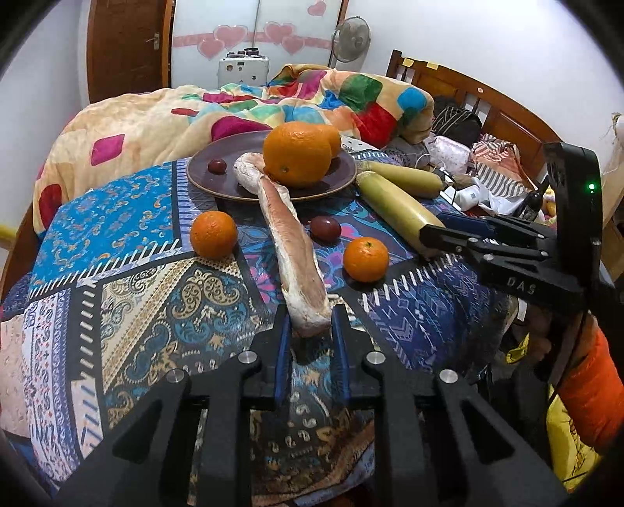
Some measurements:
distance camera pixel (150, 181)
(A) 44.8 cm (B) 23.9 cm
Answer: B
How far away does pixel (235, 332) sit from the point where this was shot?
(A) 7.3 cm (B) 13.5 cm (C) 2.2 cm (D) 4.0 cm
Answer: B
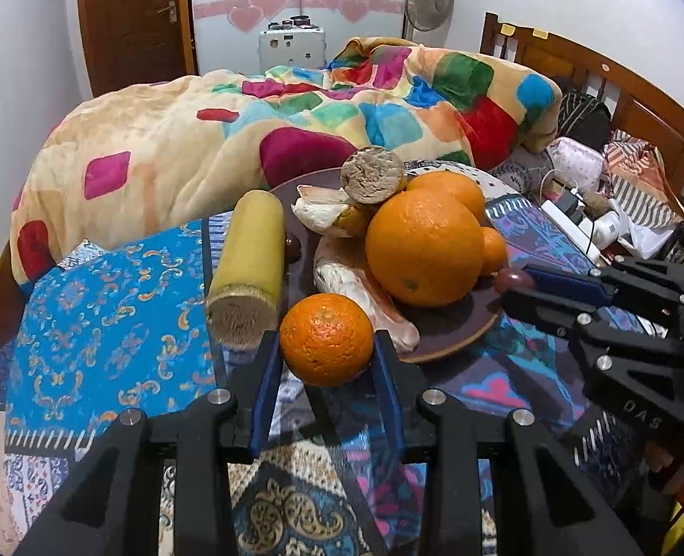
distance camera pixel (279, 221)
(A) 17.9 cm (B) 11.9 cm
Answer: A
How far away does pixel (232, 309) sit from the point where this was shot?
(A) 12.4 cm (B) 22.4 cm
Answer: A
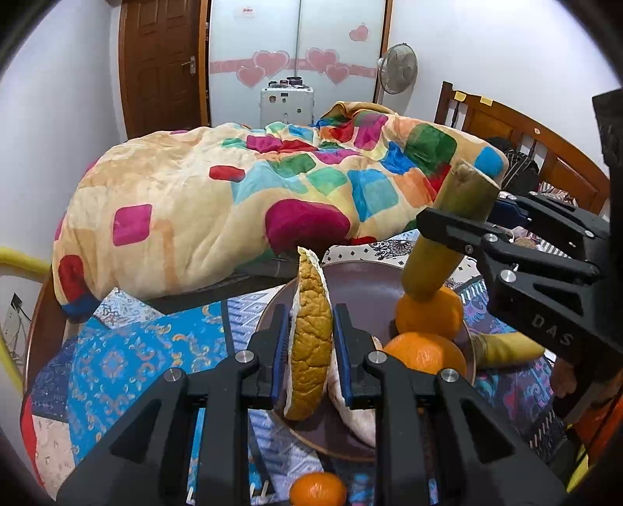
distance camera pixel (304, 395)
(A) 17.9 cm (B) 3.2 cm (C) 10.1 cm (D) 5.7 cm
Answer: C
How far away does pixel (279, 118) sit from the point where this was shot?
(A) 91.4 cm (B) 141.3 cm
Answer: B
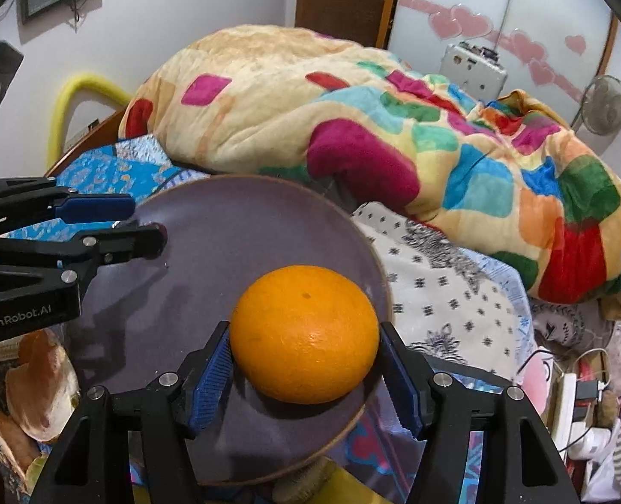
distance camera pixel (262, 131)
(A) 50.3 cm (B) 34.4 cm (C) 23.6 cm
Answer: B
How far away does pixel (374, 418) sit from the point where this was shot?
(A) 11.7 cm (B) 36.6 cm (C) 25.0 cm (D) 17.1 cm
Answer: A
